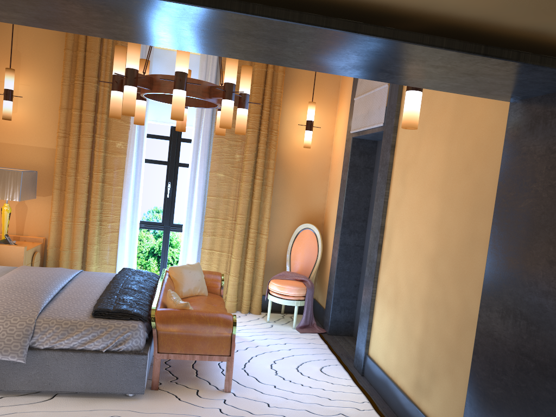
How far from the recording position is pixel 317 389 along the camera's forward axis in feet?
12.5

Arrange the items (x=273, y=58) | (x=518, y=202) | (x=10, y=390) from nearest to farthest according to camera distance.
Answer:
1. (x=273, y=58)
2. (x=518, y=202)
3. (x=10, y=390)

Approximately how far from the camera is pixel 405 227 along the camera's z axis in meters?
3.74

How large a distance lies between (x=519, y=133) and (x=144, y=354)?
265 centimetres

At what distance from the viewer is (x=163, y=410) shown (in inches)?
127

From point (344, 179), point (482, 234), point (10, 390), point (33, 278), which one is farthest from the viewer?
point (344, 179)

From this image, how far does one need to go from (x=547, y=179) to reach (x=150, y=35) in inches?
66.6

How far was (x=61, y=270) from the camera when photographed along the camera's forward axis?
14.3 feet

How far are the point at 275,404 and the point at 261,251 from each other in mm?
2421

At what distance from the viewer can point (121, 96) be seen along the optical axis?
11.9 feet

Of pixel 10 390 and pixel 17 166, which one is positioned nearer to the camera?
pixel 10 390

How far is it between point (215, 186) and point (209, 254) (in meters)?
0.80

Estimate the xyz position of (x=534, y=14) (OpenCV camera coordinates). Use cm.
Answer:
(77, -61, 145)

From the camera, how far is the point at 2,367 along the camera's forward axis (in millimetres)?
3139

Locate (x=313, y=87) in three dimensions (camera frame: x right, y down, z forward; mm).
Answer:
(413, -1528, 5596)

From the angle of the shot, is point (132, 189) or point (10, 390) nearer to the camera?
point (10, 390)

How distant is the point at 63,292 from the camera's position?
382 cm

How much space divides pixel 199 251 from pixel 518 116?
13.5ft

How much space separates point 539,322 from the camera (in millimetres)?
1952

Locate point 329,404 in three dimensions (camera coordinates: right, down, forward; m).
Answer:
(0.39, 1.38, 3.58)

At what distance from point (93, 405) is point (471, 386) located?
2357 millimetres

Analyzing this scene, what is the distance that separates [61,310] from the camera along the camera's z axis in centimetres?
338

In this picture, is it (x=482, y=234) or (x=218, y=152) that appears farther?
(x=218, y=152)
